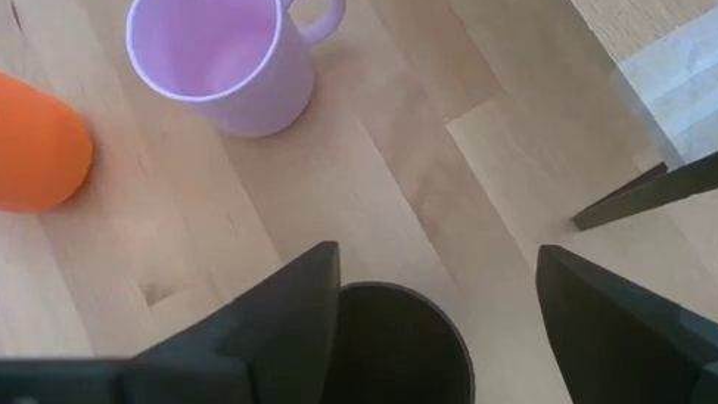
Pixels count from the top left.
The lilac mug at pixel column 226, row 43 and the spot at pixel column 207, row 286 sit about 165 mm from each other.
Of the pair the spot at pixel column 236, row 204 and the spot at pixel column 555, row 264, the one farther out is the spot at pixel column 236, row 204.
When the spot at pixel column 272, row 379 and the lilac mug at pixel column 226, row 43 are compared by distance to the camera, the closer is the spot at pixel column 272, row 379.
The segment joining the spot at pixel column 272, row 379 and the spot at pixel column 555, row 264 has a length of 60 mm.
